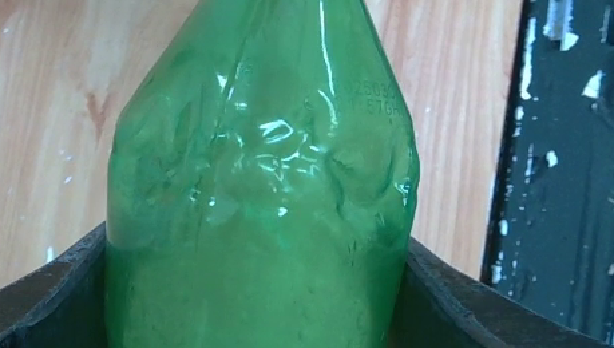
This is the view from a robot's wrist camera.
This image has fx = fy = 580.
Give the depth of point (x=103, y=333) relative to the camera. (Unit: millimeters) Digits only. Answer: 109
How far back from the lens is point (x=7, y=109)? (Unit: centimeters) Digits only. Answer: 27.6
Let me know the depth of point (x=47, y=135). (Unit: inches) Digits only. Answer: 10.9
